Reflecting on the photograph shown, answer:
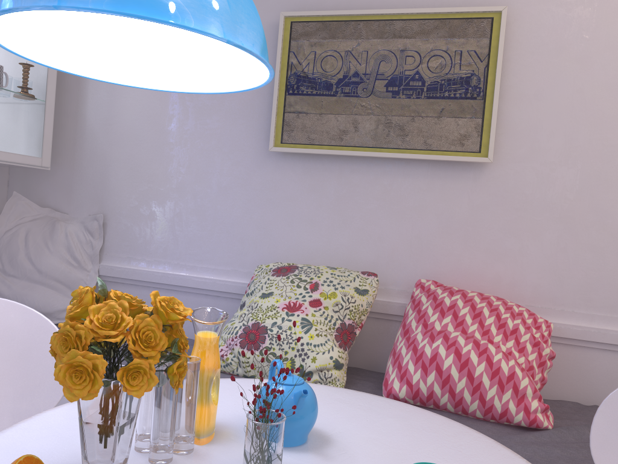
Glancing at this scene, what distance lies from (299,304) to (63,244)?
4.54 feet

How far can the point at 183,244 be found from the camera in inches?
104

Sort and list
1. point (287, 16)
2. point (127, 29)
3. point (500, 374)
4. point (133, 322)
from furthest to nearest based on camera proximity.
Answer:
point (287, 16), point (500, 374), point (127, 29), point (133, 322)

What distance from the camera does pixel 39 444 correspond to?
3.43 ft

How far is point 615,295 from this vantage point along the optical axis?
2.10 metres

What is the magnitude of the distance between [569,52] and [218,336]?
185cm

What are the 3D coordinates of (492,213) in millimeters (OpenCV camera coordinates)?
(766, -77, 2232)

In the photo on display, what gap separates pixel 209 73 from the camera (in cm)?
137

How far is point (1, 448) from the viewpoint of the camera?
1016mm

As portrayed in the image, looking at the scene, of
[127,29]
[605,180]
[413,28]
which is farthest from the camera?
[413,28]

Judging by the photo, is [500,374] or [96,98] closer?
[500,374]

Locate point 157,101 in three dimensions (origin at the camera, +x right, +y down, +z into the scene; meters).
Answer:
(-0.76, -0.65, 2.68)

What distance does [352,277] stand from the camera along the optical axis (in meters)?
2.20

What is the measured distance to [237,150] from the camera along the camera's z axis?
8.40ft

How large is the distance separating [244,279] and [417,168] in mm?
950

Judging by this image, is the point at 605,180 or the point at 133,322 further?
the point at 605,180

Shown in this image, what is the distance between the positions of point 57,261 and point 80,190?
1.31ft

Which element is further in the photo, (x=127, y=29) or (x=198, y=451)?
(x=127, y=29)

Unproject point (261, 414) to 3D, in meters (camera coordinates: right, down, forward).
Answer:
(-0.09, 0.36, 1.04)

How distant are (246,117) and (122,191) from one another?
0.77 meters

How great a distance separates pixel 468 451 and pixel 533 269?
47.2 inches

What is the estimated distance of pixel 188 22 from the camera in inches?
35.4

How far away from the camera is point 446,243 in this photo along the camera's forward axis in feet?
7.50
